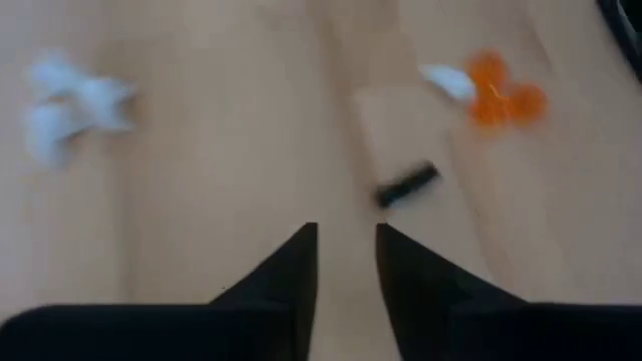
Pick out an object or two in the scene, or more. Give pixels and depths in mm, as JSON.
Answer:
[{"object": "dark bar", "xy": [405, 186], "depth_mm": 185}]

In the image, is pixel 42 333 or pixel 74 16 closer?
pixel 42 333

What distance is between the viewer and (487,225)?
185 millimetres

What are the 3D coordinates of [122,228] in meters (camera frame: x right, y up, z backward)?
(-0.103, -0.023, -0.165)

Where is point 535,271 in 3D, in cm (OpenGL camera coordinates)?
(11.9, -4.9, -18.0)

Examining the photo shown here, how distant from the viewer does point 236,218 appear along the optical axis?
172 mm

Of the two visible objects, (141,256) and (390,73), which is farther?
(390,73)

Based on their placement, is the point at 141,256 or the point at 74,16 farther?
the point at 74,16

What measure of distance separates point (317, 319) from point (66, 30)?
220 millimetres

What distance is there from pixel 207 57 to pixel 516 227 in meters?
0.21

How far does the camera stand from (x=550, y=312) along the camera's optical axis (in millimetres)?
37

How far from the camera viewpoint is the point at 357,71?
202mm

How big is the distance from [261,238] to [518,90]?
18.7cm

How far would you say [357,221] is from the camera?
0.583ft

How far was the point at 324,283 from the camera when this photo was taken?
6.60 inches

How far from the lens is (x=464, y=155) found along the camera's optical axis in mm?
194

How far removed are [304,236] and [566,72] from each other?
22.9 cm

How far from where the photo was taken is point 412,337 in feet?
0.25
